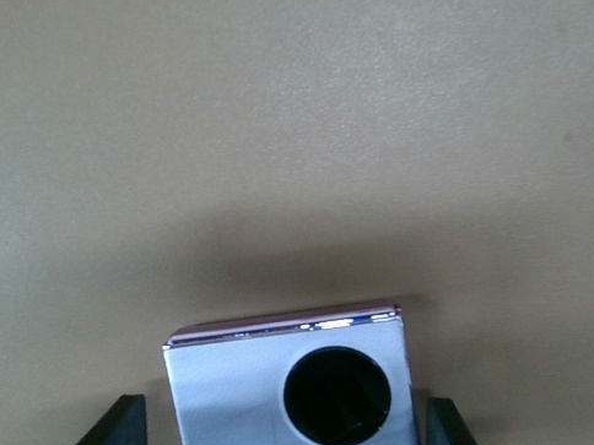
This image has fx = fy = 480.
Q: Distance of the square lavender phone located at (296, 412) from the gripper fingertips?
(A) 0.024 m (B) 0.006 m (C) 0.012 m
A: A
